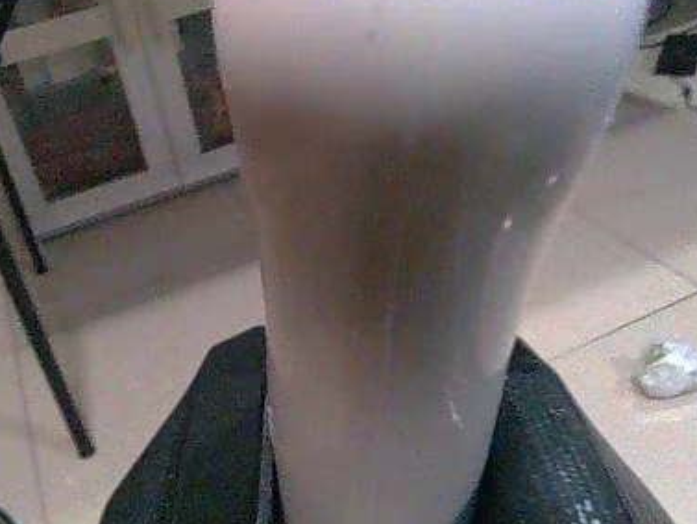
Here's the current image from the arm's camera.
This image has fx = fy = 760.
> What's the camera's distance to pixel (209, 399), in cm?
7 centimetres
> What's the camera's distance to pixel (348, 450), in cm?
6 centimetres
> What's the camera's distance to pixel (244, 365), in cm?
7 centimetres
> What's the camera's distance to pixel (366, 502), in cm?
6 centimetres
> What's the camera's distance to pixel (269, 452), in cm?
7 centimetres
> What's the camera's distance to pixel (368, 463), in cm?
6 centimetres
